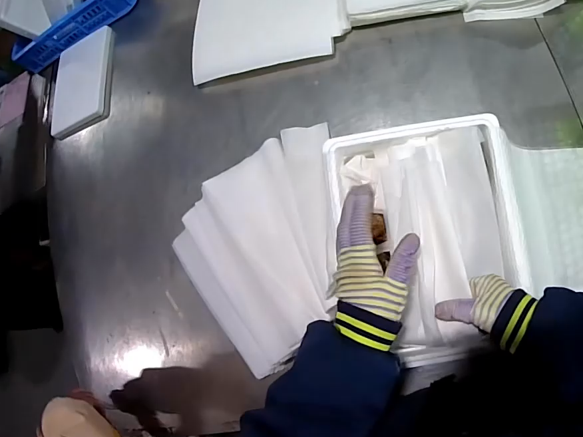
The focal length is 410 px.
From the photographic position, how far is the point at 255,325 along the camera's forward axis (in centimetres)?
58.5

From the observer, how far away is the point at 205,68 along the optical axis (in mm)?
708

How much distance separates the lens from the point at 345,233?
406mm

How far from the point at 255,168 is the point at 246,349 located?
0.272 m

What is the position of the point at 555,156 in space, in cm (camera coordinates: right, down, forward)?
(39.9, -9.4, 52.4)

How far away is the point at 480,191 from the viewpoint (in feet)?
1.492

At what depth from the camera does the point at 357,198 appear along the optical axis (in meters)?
0.404

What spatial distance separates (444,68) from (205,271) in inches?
19.65

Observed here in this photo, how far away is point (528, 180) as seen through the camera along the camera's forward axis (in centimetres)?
52.9

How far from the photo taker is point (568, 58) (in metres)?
0.526

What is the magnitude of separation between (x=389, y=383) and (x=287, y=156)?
14.50 inches

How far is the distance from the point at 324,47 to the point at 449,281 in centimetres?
43.0

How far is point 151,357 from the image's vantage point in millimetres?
694

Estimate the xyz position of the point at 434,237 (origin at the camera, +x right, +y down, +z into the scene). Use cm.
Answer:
(15.8, 2.2, 43.4)

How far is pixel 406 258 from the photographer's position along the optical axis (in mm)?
393

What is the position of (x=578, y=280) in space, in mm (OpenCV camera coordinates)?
(414, 102, 490)
